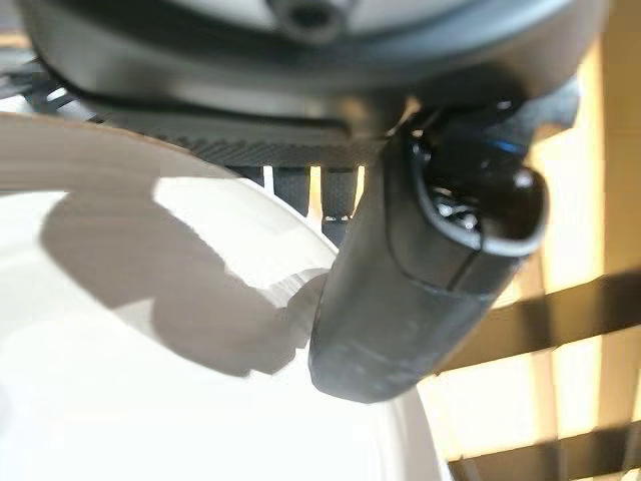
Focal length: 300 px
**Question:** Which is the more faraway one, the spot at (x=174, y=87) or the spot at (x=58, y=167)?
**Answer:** spot at (x=58, y=167)

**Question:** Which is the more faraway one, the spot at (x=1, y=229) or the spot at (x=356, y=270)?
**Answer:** spot at (x=1, y=229)

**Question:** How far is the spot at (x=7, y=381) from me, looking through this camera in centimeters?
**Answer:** 8.1

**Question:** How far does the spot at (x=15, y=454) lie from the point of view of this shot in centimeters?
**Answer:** 7.6

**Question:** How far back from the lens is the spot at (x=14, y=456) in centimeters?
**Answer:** 7.6

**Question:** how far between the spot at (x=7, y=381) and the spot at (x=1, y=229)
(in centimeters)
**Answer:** 4.3

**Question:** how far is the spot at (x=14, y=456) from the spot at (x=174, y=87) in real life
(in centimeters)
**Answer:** 10.2

